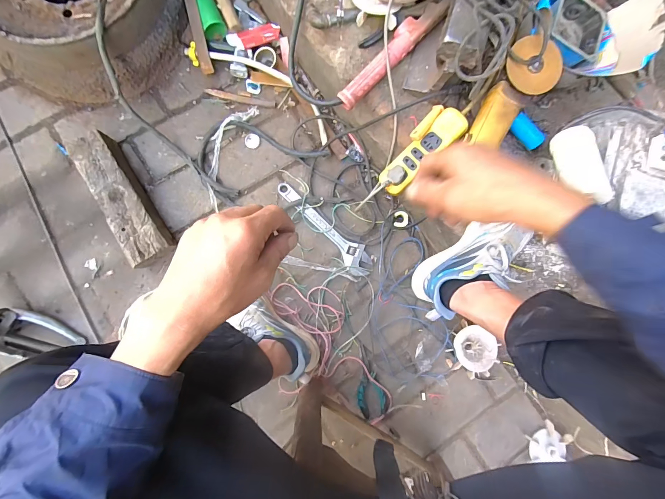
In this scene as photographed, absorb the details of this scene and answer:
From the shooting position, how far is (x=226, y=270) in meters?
0.254

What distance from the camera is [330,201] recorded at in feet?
2.543

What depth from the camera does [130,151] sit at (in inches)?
30.07

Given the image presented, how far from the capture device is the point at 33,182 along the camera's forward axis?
28.99 inches

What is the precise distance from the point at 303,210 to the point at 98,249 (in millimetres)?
478

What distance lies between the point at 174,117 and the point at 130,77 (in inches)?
4.48

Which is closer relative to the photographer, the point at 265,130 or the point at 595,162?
the point at 595,162

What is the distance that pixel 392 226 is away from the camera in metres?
0.777

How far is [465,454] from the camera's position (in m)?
0.761

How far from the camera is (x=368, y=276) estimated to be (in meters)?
0.764

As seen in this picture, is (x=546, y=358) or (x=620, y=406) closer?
(x=620, y=406)

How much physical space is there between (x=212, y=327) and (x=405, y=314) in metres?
0.587

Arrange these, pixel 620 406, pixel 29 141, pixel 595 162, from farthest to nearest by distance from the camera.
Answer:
pixel 29 141, pixel 595 162, pixel 620 406

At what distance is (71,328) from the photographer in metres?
0.725

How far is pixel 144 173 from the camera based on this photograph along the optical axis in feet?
2.506

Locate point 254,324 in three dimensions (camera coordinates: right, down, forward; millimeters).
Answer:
(-157, 152, 647)

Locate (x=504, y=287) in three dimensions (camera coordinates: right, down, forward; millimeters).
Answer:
(278, 62, 518)

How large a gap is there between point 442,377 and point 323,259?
39.8cm

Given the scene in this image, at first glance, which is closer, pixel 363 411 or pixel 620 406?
pixel 620 406

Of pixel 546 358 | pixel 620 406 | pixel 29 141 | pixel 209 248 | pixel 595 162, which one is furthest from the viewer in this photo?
pixel 29 141

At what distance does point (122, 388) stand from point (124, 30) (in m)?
0.758

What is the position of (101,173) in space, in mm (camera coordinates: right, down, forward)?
(-494, -163, 684)

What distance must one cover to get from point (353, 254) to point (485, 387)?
1.491 feet
